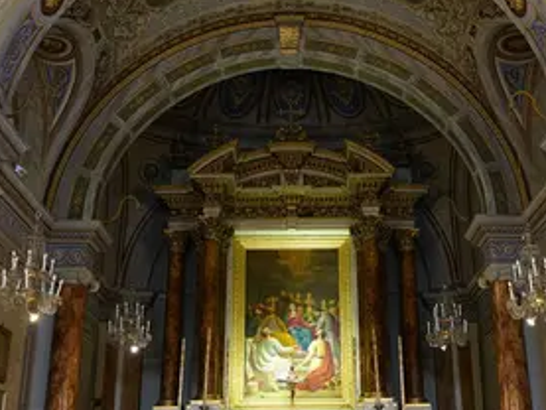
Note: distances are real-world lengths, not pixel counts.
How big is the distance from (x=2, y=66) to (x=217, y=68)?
4312mm

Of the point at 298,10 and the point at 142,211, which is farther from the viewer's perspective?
the point at 142,211

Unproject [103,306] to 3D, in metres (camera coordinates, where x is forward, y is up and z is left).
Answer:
(13.93, -1.79, 2.96)

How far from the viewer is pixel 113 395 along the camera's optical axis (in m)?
13.6

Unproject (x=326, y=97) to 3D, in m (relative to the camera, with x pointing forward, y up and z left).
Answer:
(15.63, 2.13, -1.07)

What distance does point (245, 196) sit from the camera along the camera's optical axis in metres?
13.7

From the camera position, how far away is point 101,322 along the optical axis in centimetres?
1376

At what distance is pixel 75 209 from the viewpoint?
449 inches

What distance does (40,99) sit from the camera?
10.9 meters

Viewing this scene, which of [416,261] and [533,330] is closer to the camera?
[533,330]

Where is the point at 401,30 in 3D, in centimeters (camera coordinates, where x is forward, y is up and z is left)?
(1168, 260, -192)

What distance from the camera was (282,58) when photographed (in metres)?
12.5

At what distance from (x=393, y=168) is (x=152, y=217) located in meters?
4.86

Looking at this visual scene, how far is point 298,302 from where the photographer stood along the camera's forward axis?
518 inches

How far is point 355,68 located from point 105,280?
5706mm

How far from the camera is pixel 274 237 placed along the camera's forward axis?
44.4 ft

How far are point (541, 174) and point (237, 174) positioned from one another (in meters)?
5.37

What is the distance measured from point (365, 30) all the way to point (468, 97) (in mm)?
1848

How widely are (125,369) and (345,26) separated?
23.1 ft

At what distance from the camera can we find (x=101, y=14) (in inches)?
427
